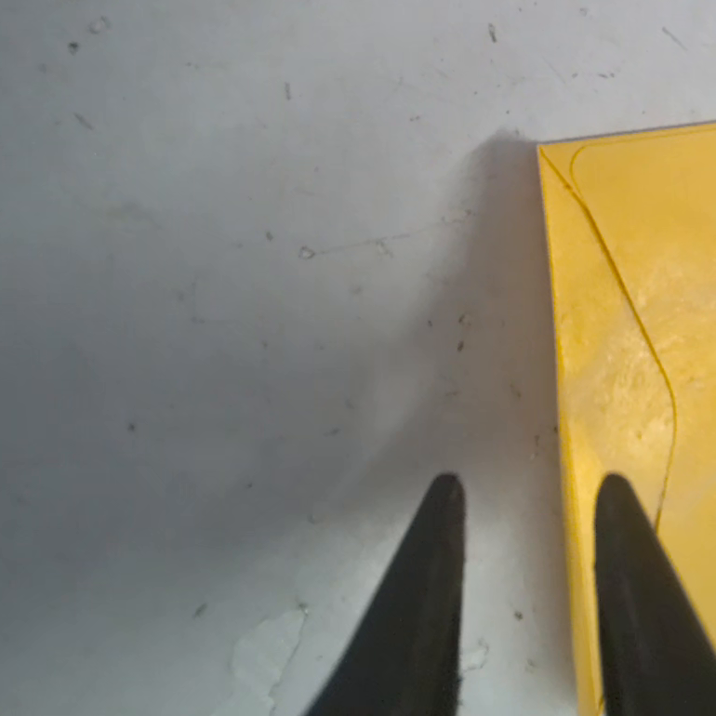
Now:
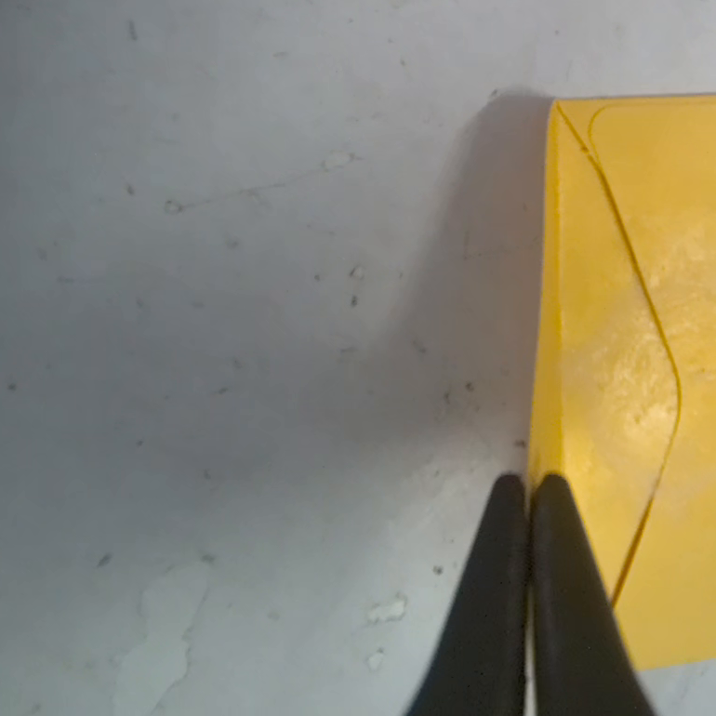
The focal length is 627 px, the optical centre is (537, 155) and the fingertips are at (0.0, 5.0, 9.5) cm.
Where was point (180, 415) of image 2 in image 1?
[290, 457]
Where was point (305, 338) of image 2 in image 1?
[413, 381]
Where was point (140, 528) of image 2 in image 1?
[239, 576]
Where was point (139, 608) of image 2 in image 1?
[229, 664]
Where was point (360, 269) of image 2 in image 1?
[468, 315]
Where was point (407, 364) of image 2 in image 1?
[504, 407]
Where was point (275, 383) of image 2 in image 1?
[382, 425]
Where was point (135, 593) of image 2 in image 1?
[226, 648]
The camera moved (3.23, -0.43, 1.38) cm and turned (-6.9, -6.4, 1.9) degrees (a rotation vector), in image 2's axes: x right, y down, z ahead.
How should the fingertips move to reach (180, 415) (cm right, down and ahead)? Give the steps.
Same point in image 1: (290, 457)
Lens distortion: small
Without the rotation = (290, 457) rotated by (6.9, 6.4, -1.9) degrees = (385, 366)
Disparity in x = 385 - 180 = 205 px
Pixels from centre = 385 - 537 = -152 px
Depth = (focal length * move right - pixels from centre * move ahead) / disparity = (627 * 3.23 - (-152) * 1.38) / 205 = (2025.21 - (-209.76)) / 205 = 2234.97 / 205 = 10.9 cm
Right of the camera: about -6.2 cm
Down from the camera: about 4.2 cm
From the fingertips = (right, down, depth) - fingertips = (-6.2, 4.2, 10.9) - (0.0, 5.0, 9.5) = (-6.2, -0.8, 1.4) cm
Between the fingers? no
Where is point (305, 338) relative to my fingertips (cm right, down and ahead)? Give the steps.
Same point in image 1: (413, 381)
Lens distortion: small
Without the rotation = (413, 381) rotated by (6.9, 6.4, -1.9) degrees = (494, 299)
Disparity in x = 494 - 305 = 189 px
Pixels from centre = 494 - 537 = -43 px
Depth = (focal length * move right - pixels from centre * move ahead) / disparity = (627 * 3.23 - (-43) * 1.38) / 189 = (2025.21 - (-59.34)) / 189 = 2084.55 / 189 = 11.0 cm
Right of the camera: about -4.1 cm
Down from the camera: about 3.0 cm
From the fingertips = (right, down, depth) - fingertips = (-4.1, 3.0, 11.0) - (0.0, 5.0, 9.5) = (-4.1, -2.0, 1.5) cm
Between the fingers? no
